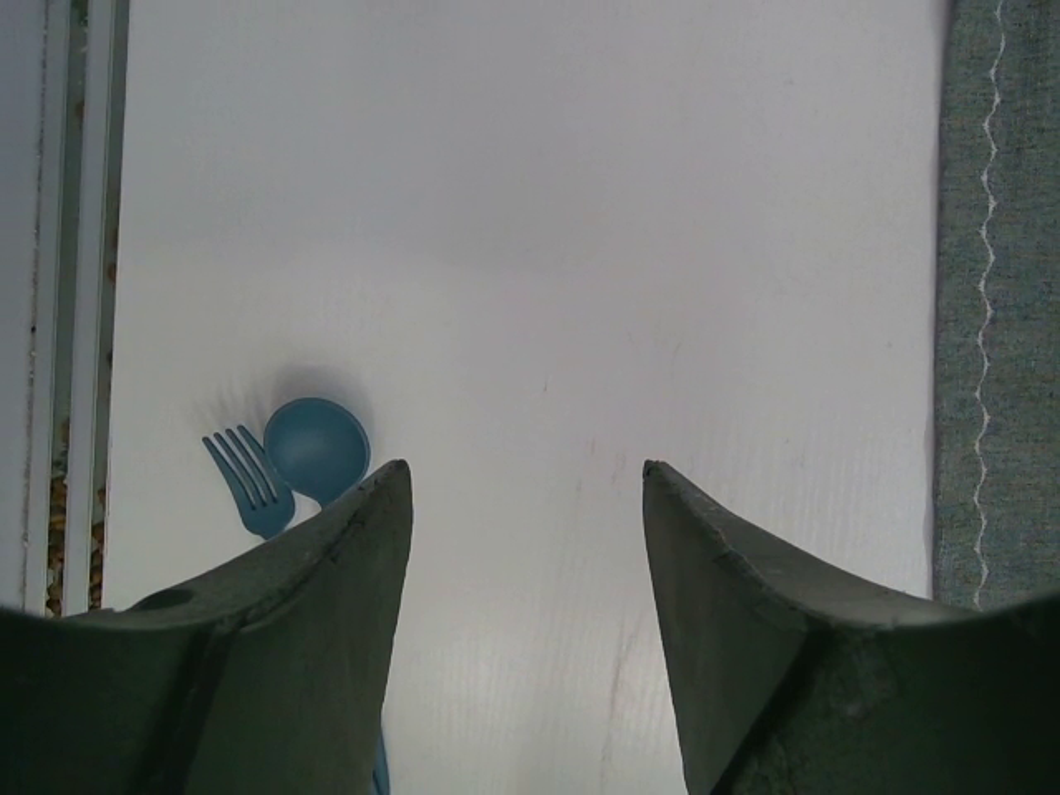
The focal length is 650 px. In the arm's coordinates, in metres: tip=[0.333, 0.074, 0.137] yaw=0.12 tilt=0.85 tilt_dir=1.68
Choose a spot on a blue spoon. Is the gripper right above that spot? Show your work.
Blue spoon: at (318, 451)
Going straight down, the gripper lands at: (525, 434)
Error right in the image ≈ -0.082 m
Error up in the image ≈ -0.005 m
Image right, in the arm's axes = (cos(yaw), sin(yaw)) = (cos(0.12), sin(0.12)) = (0.993, 0.120)
Image up, in the arm's axes = (-sin(yaw), cos(yaw)) = (-0.120, 0.993)
Move = error right · image right + error up · image up = -0.082 · (0.993, 0.120) + (-0.005) · (-0.120, 0.993) = (-0.081, -0.015) m
Goal = tip + move = (0.333, 0.074) + (-0.081, -0.015) = (0.252, 0.059) m
Length of the move = √((-0.081)² + (-0.015)²) = 0.082 m
Lined up (within 0.02 m)? 0.082 ≥ 0.02, so no
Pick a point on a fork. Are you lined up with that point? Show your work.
Fork: at (262, 497)
Going straight down, the gripper lands at: (525, 434)
Error right in the image ≈ -0.110 m
Error up in the image ≈ -0.025 m
Image right, in the arm's axes = (cos(yaw), sin(yaw)) = (cos(0.12), sin(0.12)) = (0.993, 0.120)
Image up, in the arm's axes = (-sin(yaw), cos(yaw)) = (-0.120, 0.993)
Move = error right · image right + error up · image up = -0.110 · (0.993, 0.120) + (-0.025) · (-0.120, 0.993) = (-0.106, -0.038) m
Goal = tip + move = (0.333, 0.074) + (-0.106, -0.038) = (0.227, 0.036) m
Length of the move = √((-0.106)² + (-0.038)²) = 0.113 m
Lined up (within 0.02 m)? 0.113 ≥ 0.02, so no
